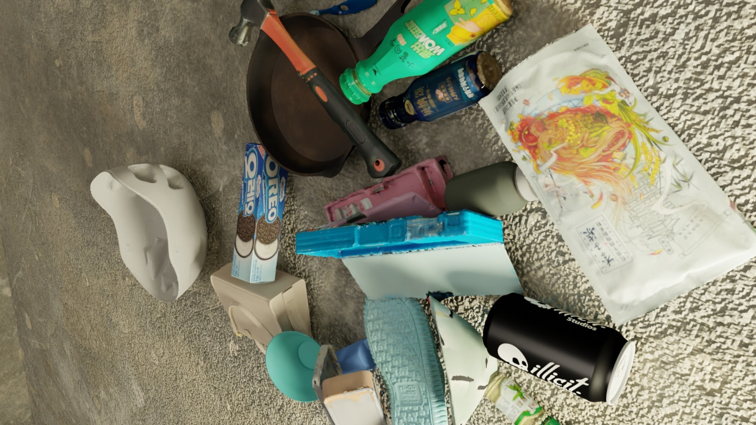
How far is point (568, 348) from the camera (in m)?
0.562
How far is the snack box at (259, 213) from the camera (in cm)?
89.3
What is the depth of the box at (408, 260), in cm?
67.3
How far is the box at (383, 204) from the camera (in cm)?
73.1
